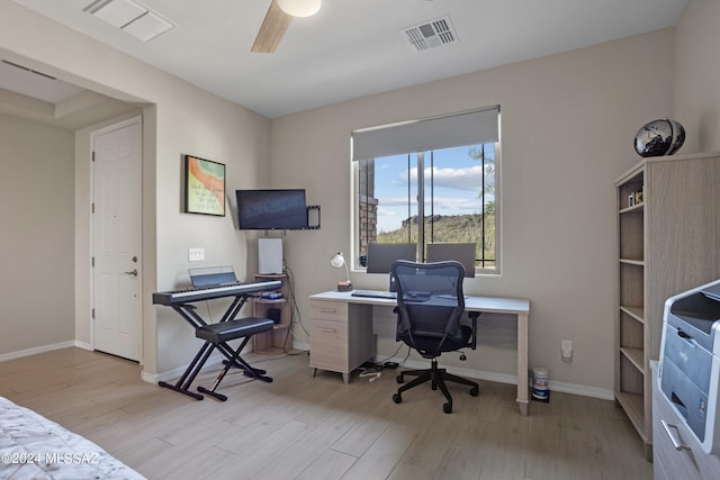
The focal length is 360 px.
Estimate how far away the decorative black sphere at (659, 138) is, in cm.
205.1
